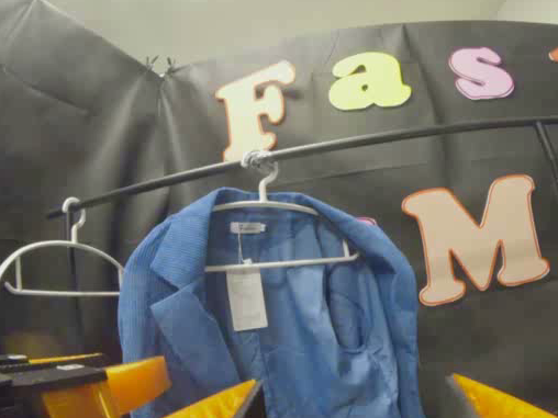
Q: I want to know how far the point at [131, 340] is from the camera.
A: 12.8 inches.
Q: Compute the norm of the vector from the point at [339, 170] to the jacket located at [293, 351].
A: 21.5 inches.
Q: Find the real distance, not the image one, between the point at [538, 87] and the point at [182, 391].
A: 47.4 inches.
Q: is the jacket located at [293, 351] closer than 9.6 inches to the camera
Return a boolean.
A: False
Q: As seen in the photo, which lies farther from the camera: the point at [182, 391] or the point at [391, 317]?
A: The point at [391, 317].
Q: How far does the point at [339, 170] lie from the point of view of this shot?
A: 34.4 inches.
Q: So how far is the point at [479, 230] from the point at [131, 340]?
A: 30.0 inches.
Q: In this picture, how far from the camera is the point at [538, 87]?
A: 31.4 inches.
